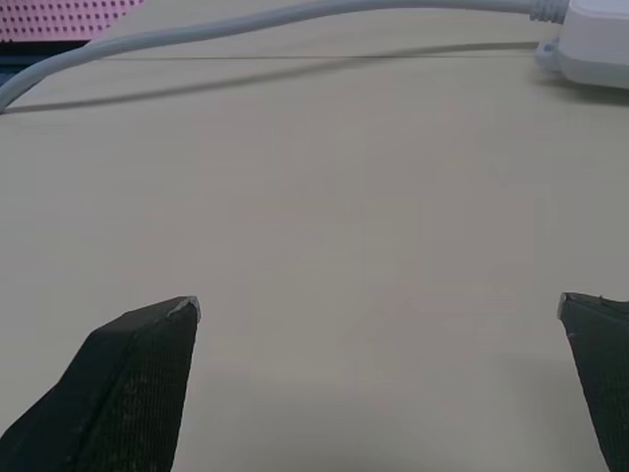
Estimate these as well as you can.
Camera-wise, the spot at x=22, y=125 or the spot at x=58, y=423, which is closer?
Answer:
the spot at x=58, y=423
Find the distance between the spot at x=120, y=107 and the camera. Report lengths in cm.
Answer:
26.1 cm
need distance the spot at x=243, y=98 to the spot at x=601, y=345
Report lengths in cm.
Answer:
20.7 cm
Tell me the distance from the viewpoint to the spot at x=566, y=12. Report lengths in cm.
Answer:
20.8 cm
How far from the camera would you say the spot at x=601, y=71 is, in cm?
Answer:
21.0 cm
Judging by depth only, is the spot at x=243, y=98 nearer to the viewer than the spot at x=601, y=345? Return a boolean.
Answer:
false
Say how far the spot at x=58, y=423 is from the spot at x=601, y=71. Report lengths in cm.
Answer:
22.6 cm
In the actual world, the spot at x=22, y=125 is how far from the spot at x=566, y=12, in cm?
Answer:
24.9 cm
